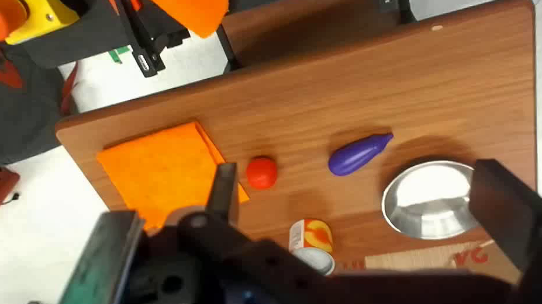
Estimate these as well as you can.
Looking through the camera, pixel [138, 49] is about 18.3 inches away.
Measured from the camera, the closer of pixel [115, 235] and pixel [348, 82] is pixel [115, 235].
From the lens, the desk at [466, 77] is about 18.9 inches away.
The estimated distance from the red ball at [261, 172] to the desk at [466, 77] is 10.6 inches.
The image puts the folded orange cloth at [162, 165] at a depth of 23.1 inches.
